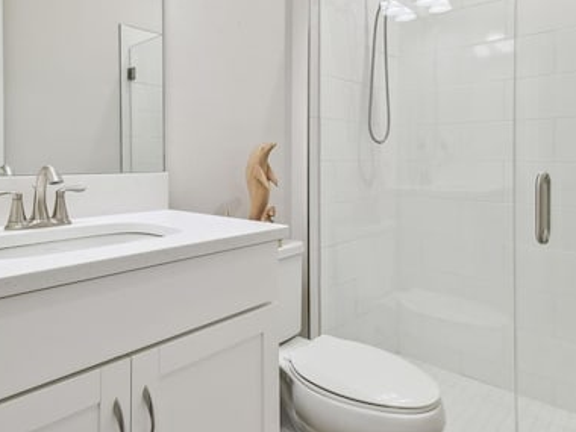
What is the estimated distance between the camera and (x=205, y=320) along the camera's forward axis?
3.03ft

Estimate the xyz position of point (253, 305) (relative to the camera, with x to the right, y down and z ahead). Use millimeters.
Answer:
(-82, 200, 1041)

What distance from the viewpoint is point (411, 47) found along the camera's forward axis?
2060 mm

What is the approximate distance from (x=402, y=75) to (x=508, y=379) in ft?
4.57

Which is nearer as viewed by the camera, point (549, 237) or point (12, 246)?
point (12, 246)

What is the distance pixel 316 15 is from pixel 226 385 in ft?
4.93

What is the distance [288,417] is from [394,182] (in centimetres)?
114

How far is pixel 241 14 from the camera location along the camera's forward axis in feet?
5.32

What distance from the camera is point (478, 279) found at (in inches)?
80.5

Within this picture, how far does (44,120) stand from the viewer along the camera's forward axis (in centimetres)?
113

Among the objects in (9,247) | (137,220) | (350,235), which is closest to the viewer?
(9,247)

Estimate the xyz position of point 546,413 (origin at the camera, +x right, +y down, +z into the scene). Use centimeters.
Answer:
(99, 76, 194)

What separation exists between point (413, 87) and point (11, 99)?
1.68 metres

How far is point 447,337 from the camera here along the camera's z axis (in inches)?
84.3

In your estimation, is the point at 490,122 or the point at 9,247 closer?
the point at 9,247

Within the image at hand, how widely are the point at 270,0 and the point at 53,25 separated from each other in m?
0.90

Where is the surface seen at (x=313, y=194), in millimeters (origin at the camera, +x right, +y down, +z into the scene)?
(97, -94, 1897)

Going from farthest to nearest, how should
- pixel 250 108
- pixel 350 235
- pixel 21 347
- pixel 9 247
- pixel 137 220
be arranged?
pixel 350 235, pixel 250 108, pixel 137 220, pixel 9 247, pixel 21 347

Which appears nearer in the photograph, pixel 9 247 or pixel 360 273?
pixel 9 247

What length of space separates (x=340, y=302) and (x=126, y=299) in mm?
1357

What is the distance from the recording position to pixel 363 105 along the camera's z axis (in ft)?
6.74

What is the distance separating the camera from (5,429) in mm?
633

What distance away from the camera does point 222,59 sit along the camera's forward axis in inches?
61.5
